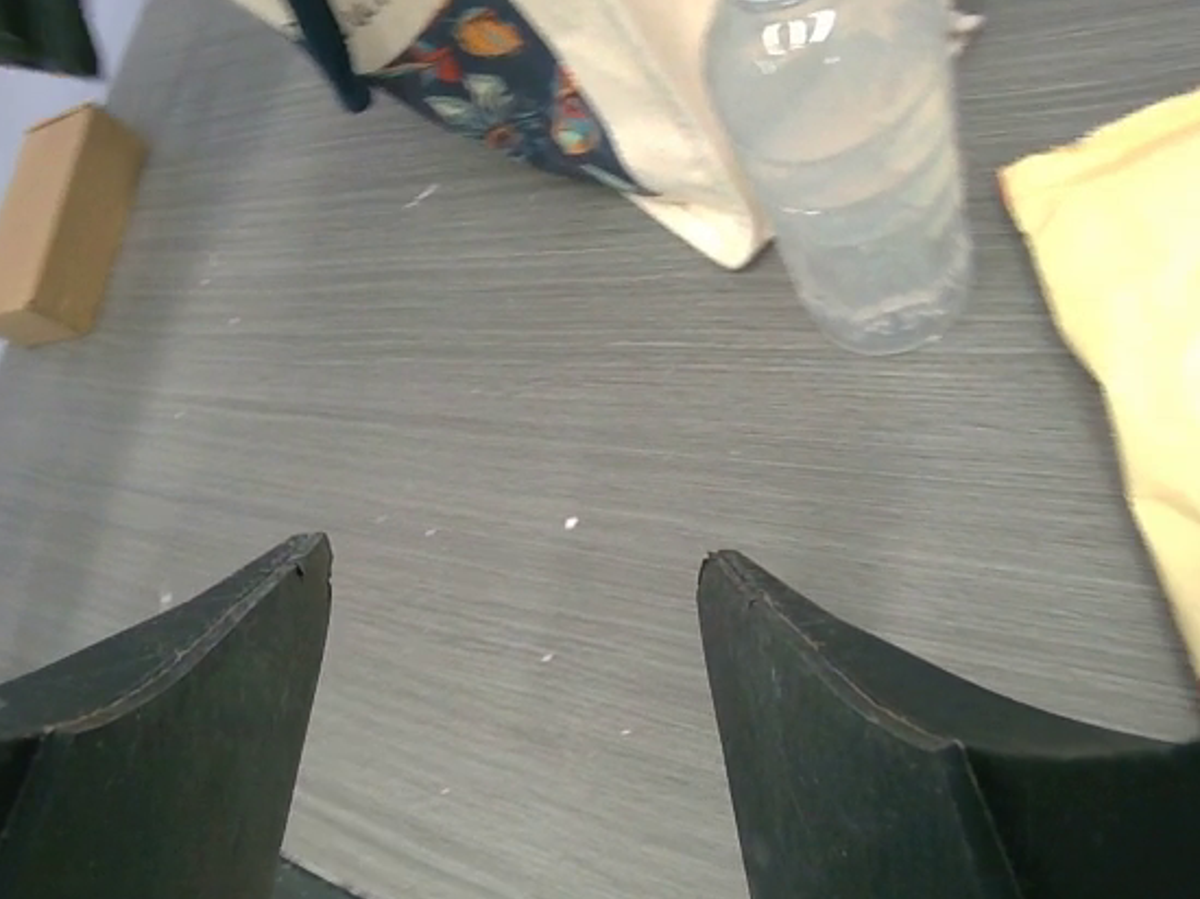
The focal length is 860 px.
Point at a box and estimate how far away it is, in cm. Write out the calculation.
Position in the image: (55, 238)
Edge pixels: (22, 343), (98, 108)
Size in the image = √((98 − 22)² + (343 − 108)²) = 247 px
Real size ≈ 19.6 cm
Depth = focal length × real size ÷ size in the image = 860 × 19.6 ÷ 247 = 68.2 cm
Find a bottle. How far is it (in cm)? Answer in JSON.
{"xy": [825, 70], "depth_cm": 20.9}
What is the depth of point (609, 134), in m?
0.38
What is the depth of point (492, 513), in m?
0.42
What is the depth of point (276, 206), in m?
0.59
